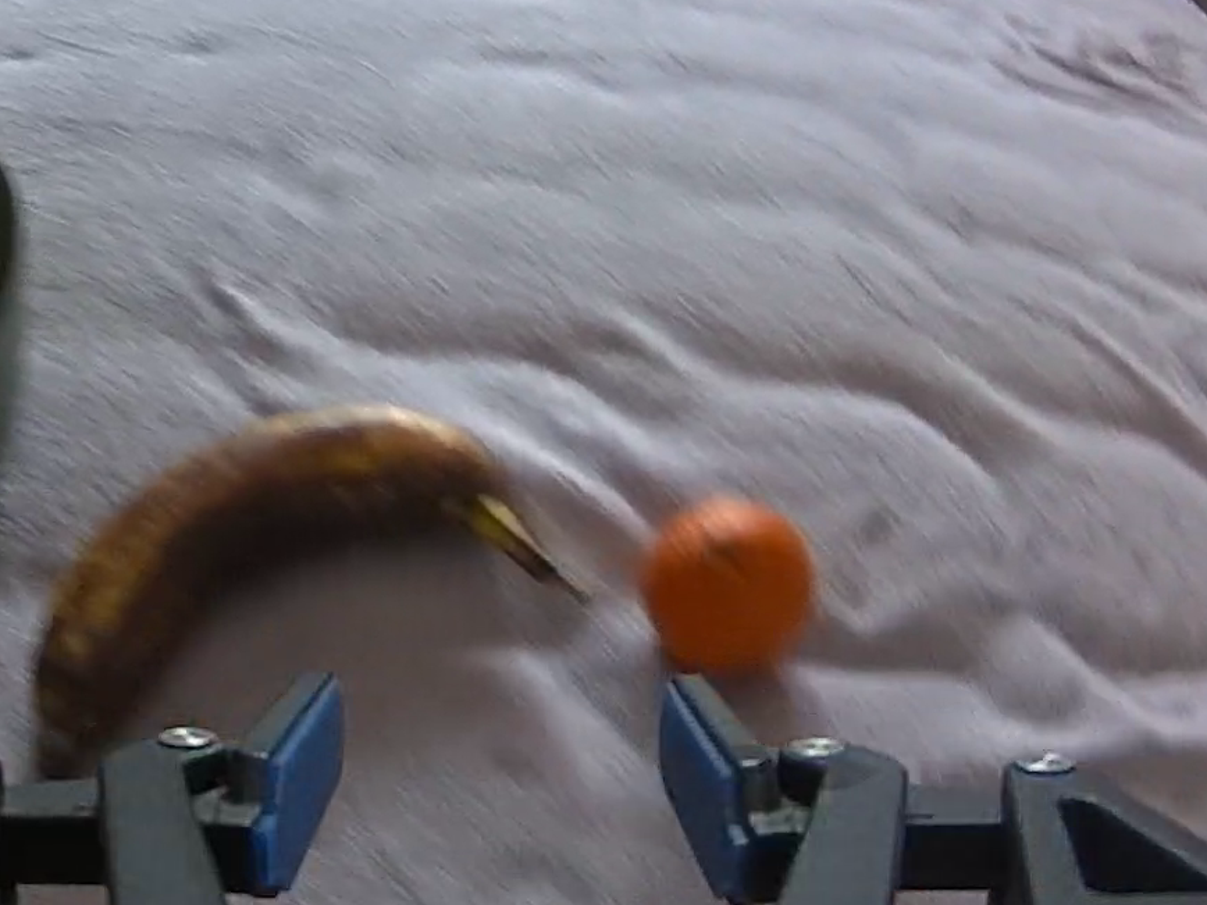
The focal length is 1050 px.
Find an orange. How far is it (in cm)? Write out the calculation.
Position in the image: (725, 579)
Opposite edges: (727, 496), (727, 672)
Size in the image = 672 - 496 = 176 px
True size ≈ 4.6 cm
Depth = focal length * true size / size in the image = 1050 * 4.6 / 176 = 27.4 cm
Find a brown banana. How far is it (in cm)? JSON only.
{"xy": [299, 484], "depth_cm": 27.6}
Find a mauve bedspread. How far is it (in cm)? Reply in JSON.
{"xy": [670, 132], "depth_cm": 46.8}
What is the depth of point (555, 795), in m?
0.247
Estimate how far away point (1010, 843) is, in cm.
7.8
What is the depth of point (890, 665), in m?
0.280
